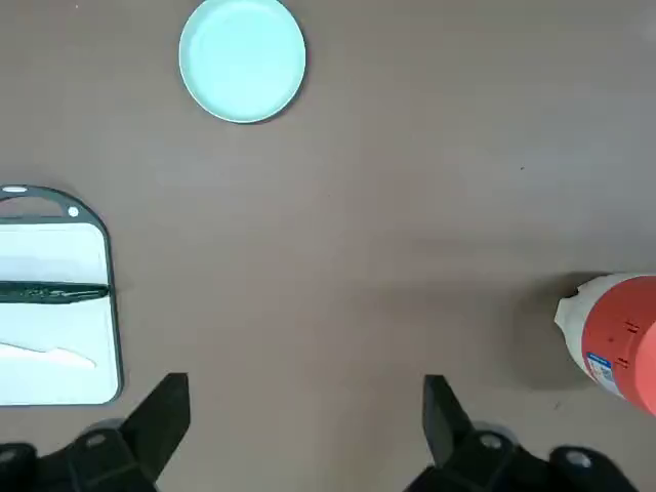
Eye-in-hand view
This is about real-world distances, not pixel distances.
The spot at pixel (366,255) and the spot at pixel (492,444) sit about 21.2 in from each other.
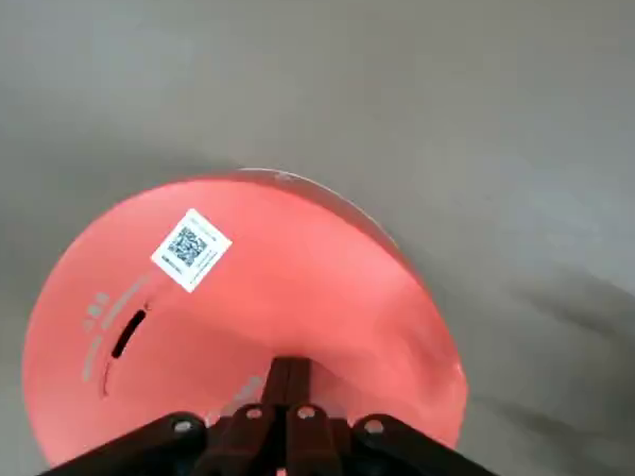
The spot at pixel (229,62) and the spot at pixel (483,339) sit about 11.8 in from each other.
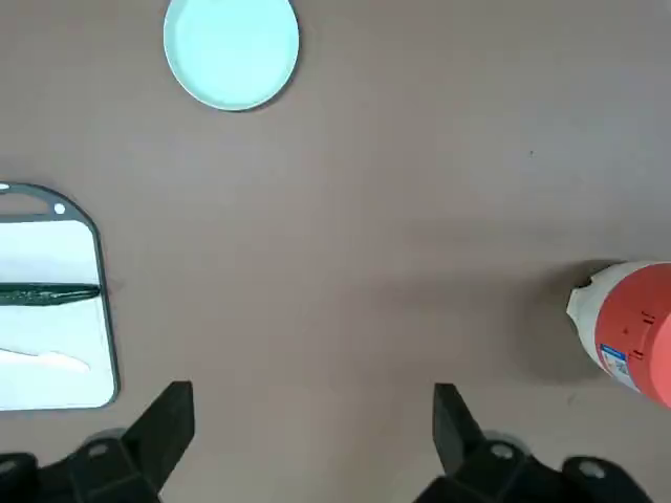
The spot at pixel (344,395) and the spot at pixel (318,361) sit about 2.8 in from each other.
